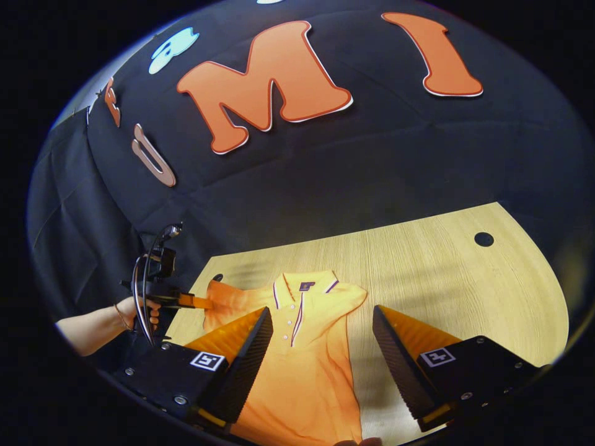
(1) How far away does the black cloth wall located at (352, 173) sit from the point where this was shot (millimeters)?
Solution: 430
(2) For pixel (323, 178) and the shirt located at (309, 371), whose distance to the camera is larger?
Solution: pixel (323, 178)
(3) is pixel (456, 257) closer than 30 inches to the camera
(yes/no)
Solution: yes
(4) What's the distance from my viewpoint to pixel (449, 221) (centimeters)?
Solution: 41.9
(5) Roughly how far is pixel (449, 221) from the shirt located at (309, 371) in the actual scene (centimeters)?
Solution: 51.9
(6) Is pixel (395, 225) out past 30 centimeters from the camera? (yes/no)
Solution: yes
